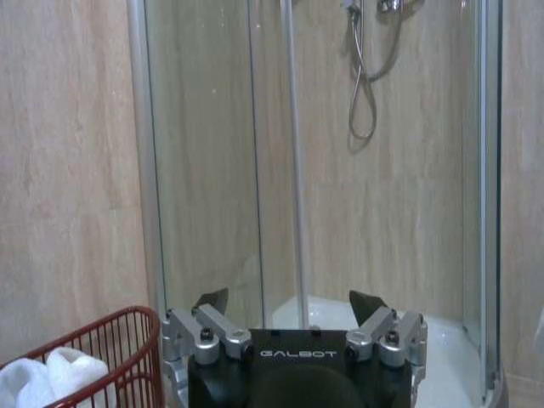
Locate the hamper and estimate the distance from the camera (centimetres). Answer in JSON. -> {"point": [127, 344], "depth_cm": 72}
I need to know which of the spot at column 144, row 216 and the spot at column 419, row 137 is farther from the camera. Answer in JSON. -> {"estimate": "spot at column 419, row 137"}
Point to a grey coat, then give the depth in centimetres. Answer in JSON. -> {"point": null, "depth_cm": null}
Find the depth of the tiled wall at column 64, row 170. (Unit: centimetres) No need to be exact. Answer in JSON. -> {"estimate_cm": 63}
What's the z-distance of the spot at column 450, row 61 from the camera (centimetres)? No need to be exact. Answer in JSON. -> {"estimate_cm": 109}
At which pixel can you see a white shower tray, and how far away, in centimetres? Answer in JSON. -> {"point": [442, 348], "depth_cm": 103}
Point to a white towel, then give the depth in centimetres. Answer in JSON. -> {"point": [51, 377], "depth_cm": 47}
